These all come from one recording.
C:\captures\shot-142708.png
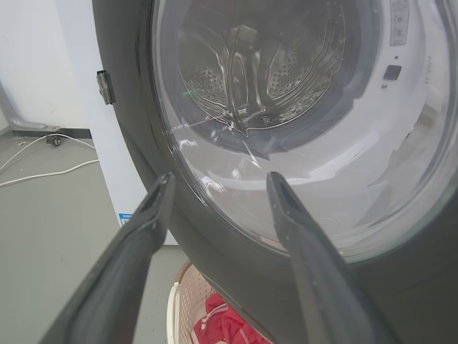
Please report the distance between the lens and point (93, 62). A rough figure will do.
34 cm
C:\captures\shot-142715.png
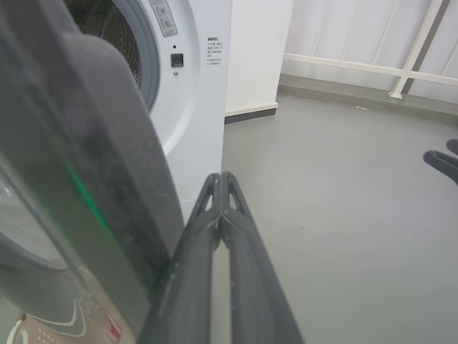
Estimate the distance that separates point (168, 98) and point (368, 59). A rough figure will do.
182 cm
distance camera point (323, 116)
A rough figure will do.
142 cm
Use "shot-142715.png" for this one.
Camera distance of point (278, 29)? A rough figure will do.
109 cm
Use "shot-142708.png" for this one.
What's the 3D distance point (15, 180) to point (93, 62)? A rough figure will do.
80 cm
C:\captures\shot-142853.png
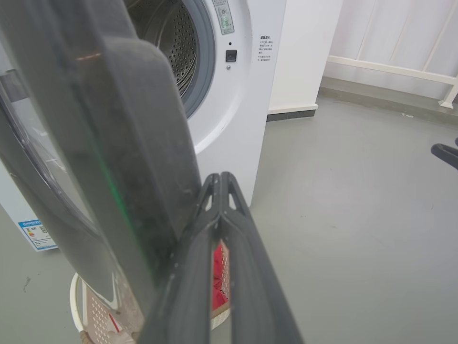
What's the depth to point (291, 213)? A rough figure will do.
79 cm
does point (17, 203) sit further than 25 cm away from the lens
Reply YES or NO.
YES
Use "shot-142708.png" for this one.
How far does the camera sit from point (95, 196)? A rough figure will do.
79 cm
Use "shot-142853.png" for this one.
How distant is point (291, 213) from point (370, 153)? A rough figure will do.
60 cm
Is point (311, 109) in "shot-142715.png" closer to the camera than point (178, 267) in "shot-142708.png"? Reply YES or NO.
NO
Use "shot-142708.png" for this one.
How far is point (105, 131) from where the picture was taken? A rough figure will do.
41 cm
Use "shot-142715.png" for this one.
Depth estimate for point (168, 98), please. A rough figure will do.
45 cm
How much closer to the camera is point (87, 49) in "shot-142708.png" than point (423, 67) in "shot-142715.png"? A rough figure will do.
129 cm
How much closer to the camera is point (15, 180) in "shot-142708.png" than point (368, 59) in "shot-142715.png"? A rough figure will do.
84 cm
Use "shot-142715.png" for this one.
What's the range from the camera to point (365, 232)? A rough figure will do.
75 cm
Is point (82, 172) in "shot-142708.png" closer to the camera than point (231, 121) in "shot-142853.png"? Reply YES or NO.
NO
